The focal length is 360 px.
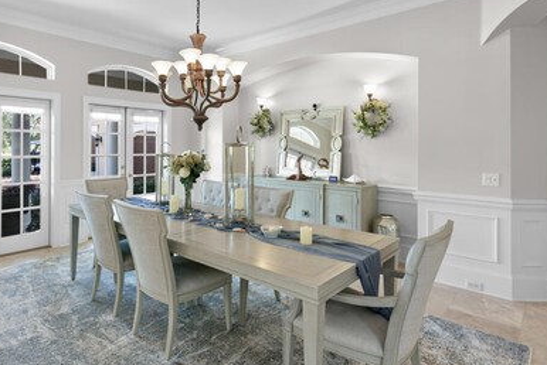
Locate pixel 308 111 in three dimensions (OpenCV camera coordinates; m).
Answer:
(0.45, -1.06, 5.30)

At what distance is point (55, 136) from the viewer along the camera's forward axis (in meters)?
4.06

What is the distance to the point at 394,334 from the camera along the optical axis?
1.82m

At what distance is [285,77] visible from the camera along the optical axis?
5.47 metres

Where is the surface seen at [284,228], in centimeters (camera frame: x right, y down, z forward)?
(5, 33, 278)

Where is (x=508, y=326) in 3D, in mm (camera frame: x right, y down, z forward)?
(1700, 1052, 3215)

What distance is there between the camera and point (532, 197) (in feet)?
12.0

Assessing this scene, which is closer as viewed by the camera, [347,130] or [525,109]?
[525,109]

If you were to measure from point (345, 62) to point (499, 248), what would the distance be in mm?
2729

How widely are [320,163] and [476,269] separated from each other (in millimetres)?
2040

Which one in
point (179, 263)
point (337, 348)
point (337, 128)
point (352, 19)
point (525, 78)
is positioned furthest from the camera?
point (337, 128)

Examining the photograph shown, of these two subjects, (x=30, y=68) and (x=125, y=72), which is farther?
(x=125, y=72)

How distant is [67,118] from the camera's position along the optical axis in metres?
4.13

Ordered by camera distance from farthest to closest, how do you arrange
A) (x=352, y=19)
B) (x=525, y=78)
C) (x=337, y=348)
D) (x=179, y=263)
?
(x=352, y=19) → (x=525, y=78) → (x=179, y=263) → (x=337, y=348)

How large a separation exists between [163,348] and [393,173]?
346 centimetres

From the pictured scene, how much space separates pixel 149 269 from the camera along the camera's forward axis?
2359 millimetres

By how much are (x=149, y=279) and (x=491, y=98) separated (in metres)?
3.33

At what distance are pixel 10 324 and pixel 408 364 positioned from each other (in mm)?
2764

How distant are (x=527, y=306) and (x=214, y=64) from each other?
3328 mm

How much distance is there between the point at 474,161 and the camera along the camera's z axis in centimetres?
373

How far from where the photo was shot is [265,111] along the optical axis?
555 centimetres

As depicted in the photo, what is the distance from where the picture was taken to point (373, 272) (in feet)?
7.21

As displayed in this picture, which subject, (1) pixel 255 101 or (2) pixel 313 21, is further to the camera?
(1) pixel 255 101
